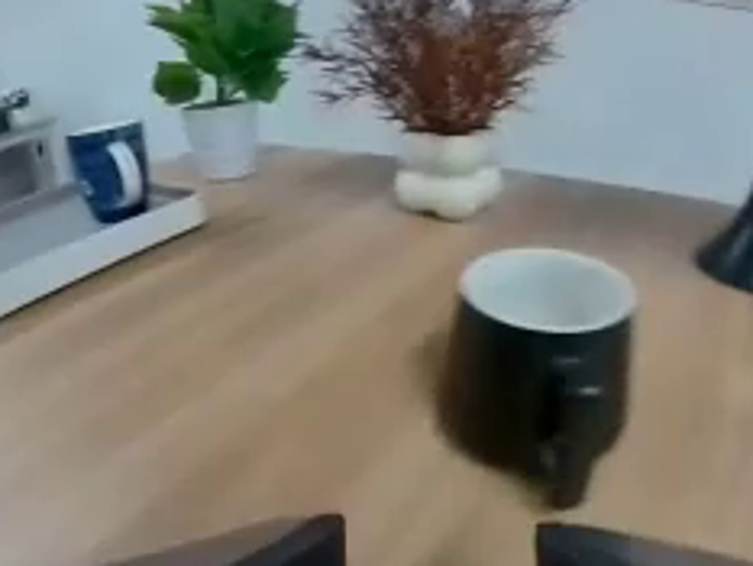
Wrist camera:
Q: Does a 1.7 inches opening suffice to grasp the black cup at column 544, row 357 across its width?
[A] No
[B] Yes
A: A
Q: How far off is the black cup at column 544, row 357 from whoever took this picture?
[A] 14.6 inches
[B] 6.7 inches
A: B
